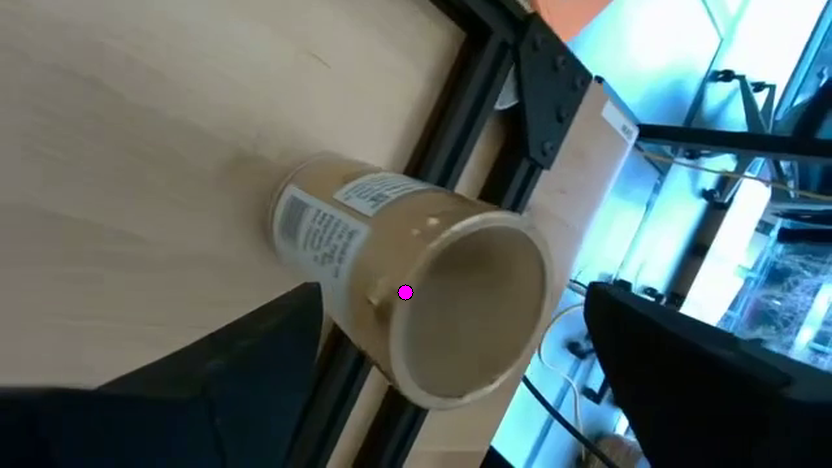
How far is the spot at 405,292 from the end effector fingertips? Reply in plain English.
About 1.7 centimeters straight-line.

